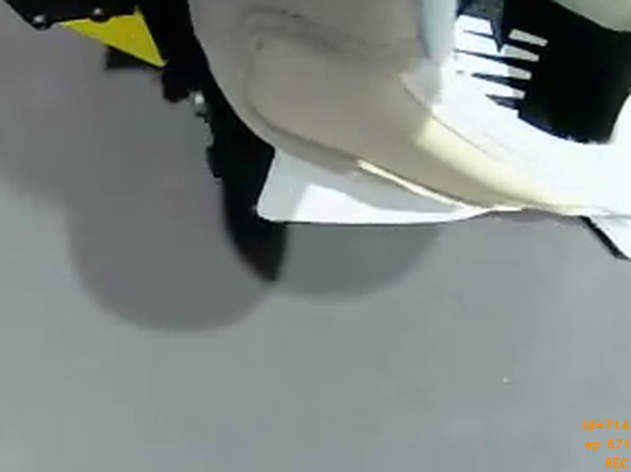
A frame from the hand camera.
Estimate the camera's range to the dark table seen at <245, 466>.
approx. 15.0 cm
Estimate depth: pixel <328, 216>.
approx. 14.6 cm
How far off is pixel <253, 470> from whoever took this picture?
approx. 15.1 cm
